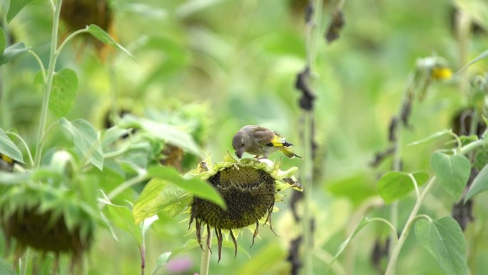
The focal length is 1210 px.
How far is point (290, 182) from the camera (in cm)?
215.5
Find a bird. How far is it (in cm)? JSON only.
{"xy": [260, 142], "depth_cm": 225.8}
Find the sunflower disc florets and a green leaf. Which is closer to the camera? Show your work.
Sunflower disc florets: at (240, 196), depth ≈ 209.6 cm
Green leaf: at (164, 133), depth ≈ 187.0 cm
Comparison: 187.0 < 209.6
Answer: green leaf
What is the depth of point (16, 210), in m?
1.81
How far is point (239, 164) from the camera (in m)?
2.11
